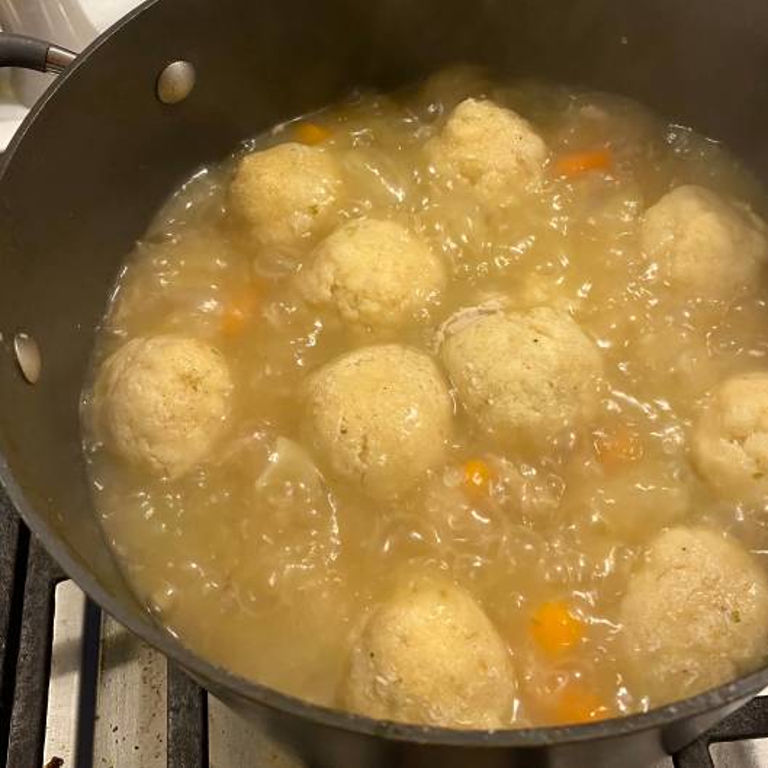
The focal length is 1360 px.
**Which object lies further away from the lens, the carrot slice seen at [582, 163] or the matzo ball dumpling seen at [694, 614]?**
carrot slice

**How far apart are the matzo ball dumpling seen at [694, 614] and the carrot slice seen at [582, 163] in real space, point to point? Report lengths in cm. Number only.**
19.7

